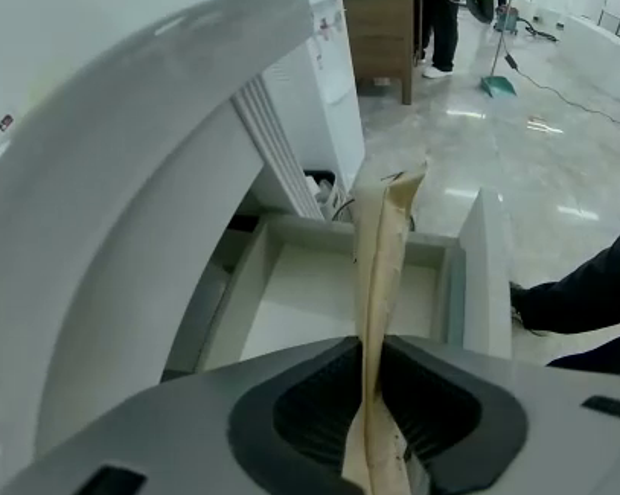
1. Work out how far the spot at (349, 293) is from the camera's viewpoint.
276 millimetres
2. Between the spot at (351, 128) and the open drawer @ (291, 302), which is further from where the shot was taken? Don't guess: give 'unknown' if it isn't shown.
the spot at (351, 128)
